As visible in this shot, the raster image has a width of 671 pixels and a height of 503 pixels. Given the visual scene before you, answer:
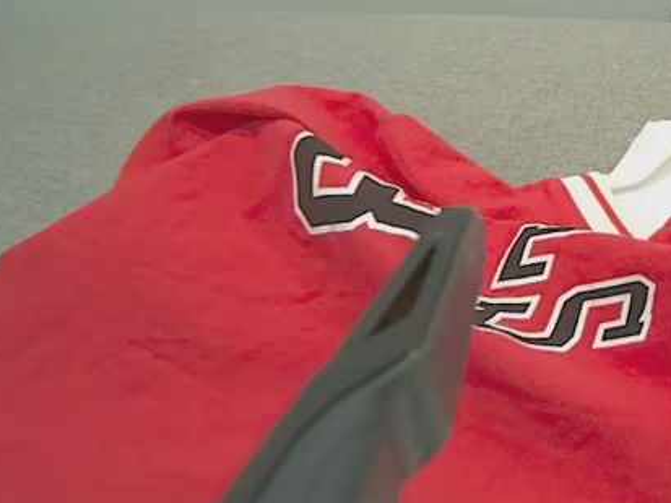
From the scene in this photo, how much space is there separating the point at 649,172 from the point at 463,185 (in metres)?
0.079

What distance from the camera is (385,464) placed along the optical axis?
81mm

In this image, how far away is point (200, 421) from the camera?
0.305 m

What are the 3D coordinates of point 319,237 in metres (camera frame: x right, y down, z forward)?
(-0.005, -0.005, 0.310)

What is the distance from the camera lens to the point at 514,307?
0.273 metres

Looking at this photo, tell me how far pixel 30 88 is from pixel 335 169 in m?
0.317

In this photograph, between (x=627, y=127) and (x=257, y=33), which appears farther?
(x=257, y=33)

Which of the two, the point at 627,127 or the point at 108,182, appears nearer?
the point at 627,127

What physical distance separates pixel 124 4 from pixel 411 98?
2.583ft

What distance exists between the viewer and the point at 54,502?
301mm

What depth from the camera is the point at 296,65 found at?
19.65 inches

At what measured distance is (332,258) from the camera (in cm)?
30.8

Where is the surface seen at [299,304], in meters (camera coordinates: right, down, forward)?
(-0.011, 0.019, 0.316)

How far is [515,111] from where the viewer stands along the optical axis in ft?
1.322

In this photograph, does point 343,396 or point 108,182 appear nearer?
point 343,396

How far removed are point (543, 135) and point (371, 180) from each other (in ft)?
0.390

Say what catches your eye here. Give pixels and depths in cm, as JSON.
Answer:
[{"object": "jersey", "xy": [223, 364], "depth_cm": 31.5}]

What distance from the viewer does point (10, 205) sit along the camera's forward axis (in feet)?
1.466
